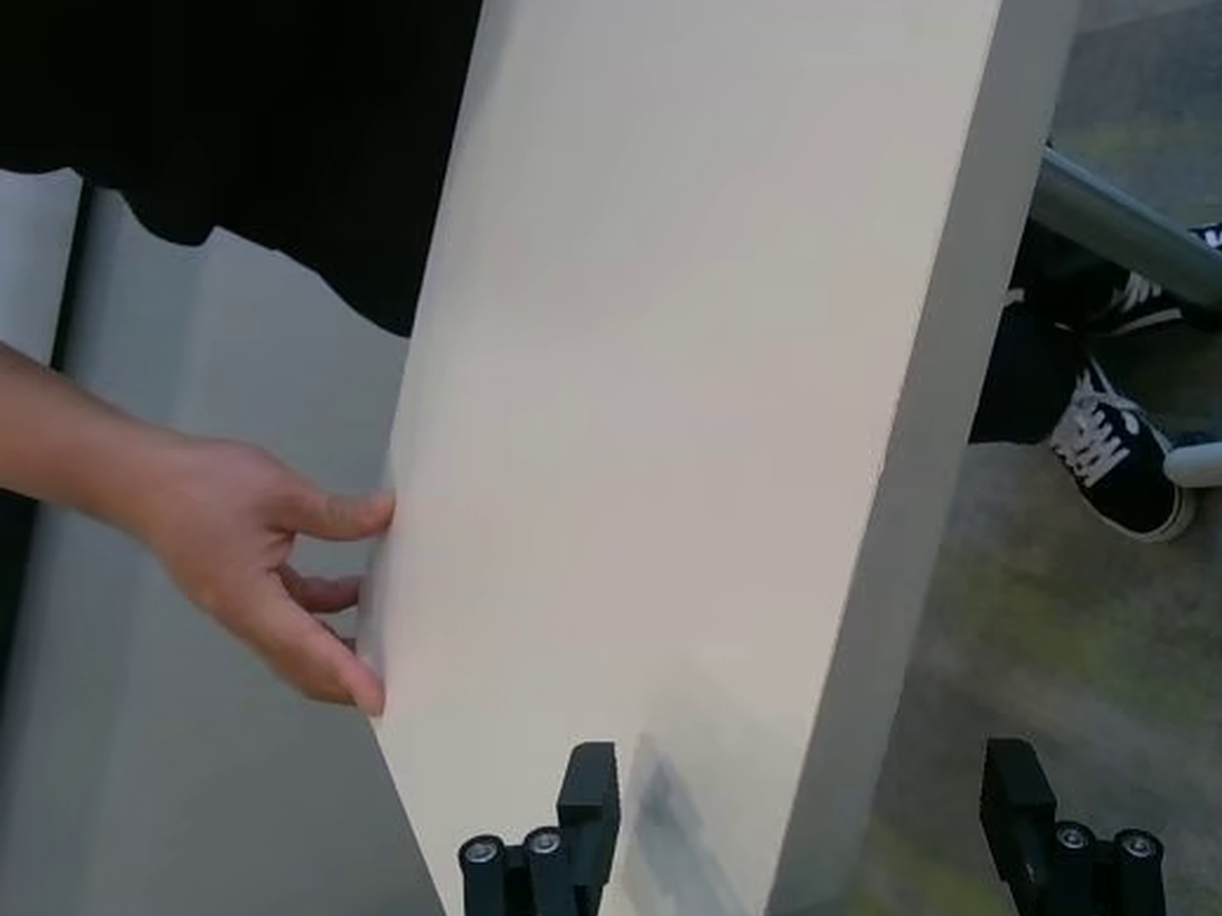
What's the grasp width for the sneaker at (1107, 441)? 9.8 centimeters.
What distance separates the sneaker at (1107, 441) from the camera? 95.0 centimeters.
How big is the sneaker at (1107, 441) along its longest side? 17.4 centimeters.
